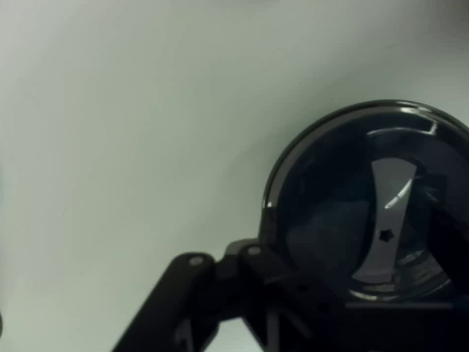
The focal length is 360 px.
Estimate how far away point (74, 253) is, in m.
0.246
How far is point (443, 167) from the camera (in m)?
0.168
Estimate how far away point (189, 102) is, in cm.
21.7
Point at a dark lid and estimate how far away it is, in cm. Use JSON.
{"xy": [323, 196], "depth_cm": 17.9}
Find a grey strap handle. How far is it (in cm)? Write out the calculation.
Pixel: (388, 216)
Edge pixels: (372, 284), (395, 157)
Apparent size = √((395 - 372)² + (284 - 157)²) = 129 px
Real size ≈ 6.4 cm
Distance = focal length · real size / apparent size = 360 · 6.4 / 129 = 17.9 cm
